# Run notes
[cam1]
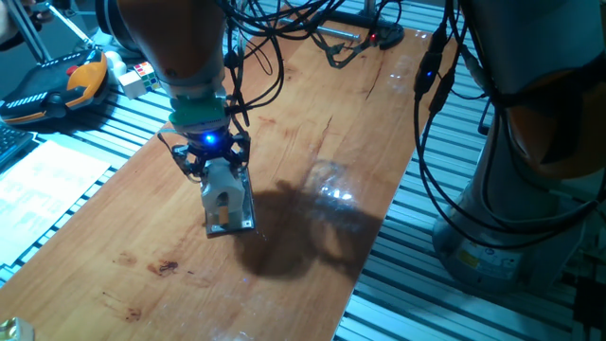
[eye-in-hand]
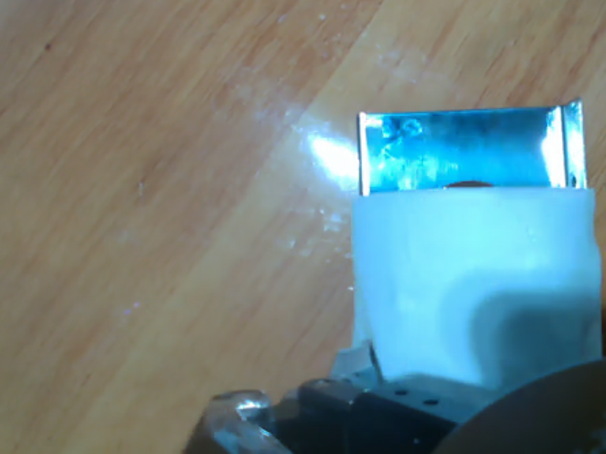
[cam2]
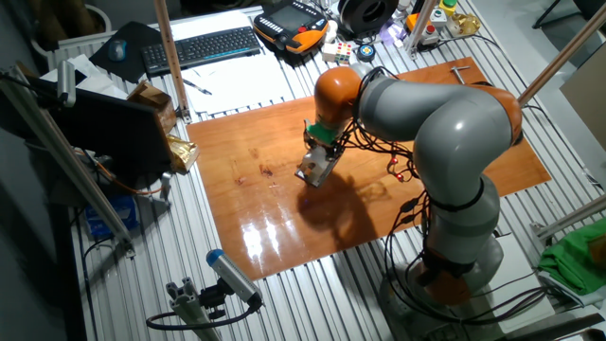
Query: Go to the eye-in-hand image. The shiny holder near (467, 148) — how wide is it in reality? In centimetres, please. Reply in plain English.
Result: The true width of the shiny holder near (467, 148) is 3.2 centimetres.
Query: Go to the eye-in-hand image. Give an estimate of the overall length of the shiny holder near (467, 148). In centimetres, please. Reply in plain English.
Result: Lengthwise, the shiny holder near (467, 148) comes in at around 10.4 centimetres.
